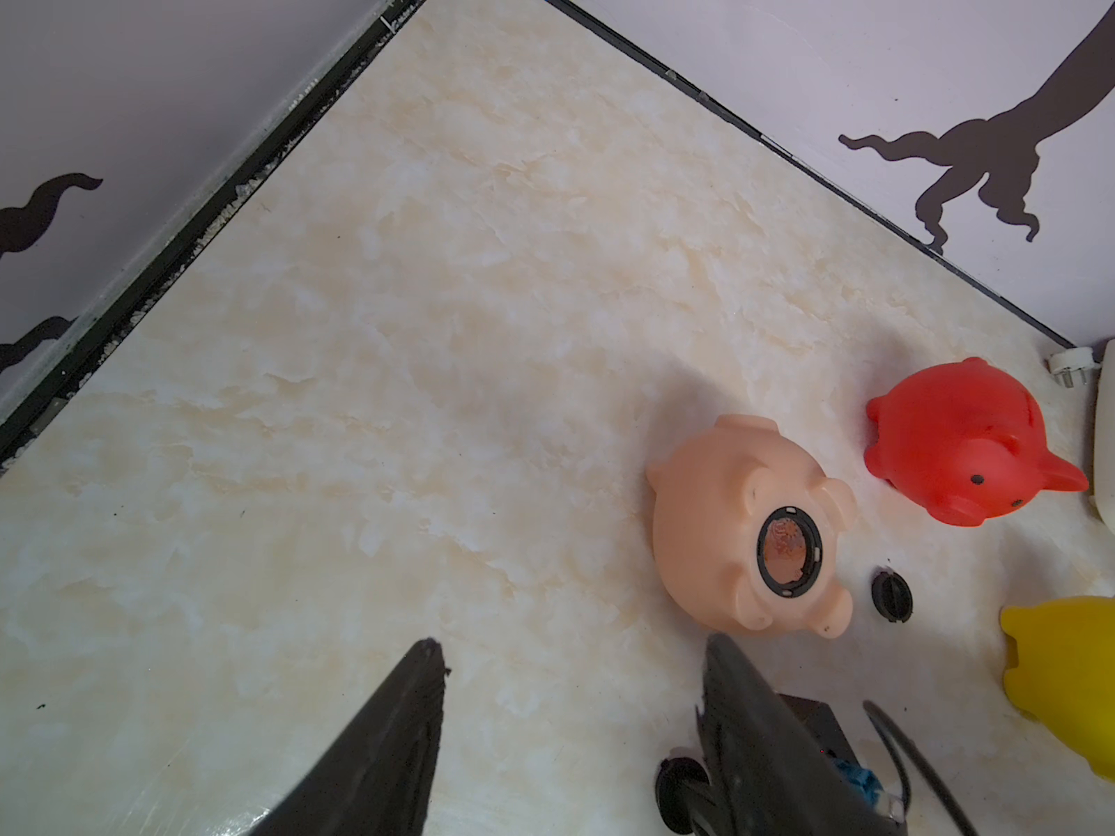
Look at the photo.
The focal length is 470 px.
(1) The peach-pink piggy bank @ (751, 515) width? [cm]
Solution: 10.5 cm
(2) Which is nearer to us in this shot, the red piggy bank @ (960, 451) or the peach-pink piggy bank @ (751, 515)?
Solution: the peach-pink piggy bank
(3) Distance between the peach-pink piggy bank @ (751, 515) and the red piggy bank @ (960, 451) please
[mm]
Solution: 210 mm
